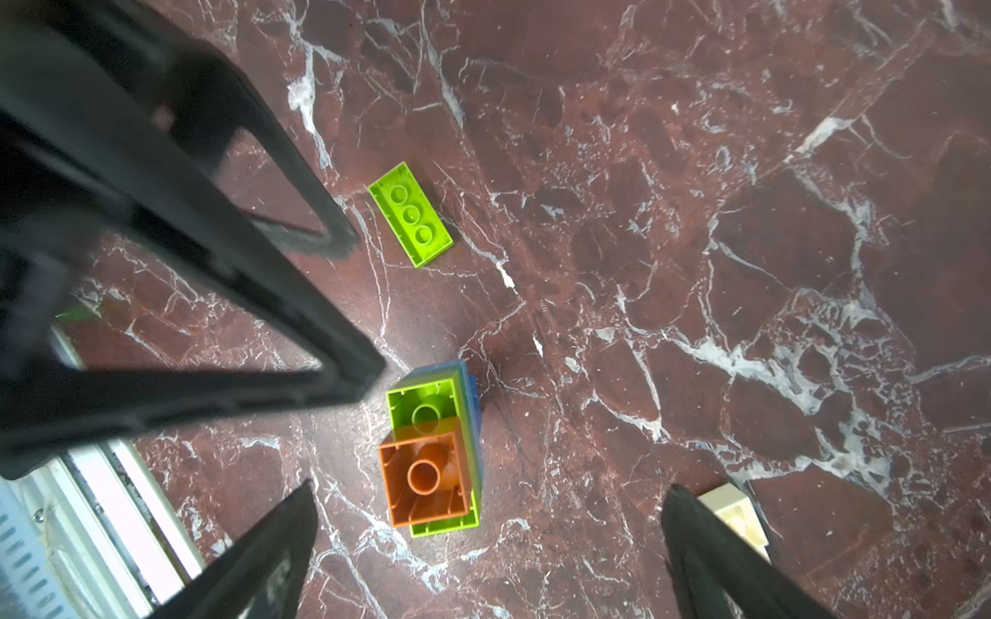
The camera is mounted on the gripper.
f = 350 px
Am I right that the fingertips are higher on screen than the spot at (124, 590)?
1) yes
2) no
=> 1
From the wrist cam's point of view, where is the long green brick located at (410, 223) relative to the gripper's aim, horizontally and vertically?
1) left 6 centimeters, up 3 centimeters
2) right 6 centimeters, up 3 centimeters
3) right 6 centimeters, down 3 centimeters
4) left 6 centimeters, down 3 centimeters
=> 1
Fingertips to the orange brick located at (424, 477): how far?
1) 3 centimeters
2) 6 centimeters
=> 2
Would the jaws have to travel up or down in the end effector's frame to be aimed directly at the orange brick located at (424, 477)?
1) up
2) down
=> 2
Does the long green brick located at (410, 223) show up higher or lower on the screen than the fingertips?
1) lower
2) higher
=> 2
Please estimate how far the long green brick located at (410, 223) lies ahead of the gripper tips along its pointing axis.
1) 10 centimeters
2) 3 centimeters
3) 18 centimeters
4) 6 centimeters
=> 3
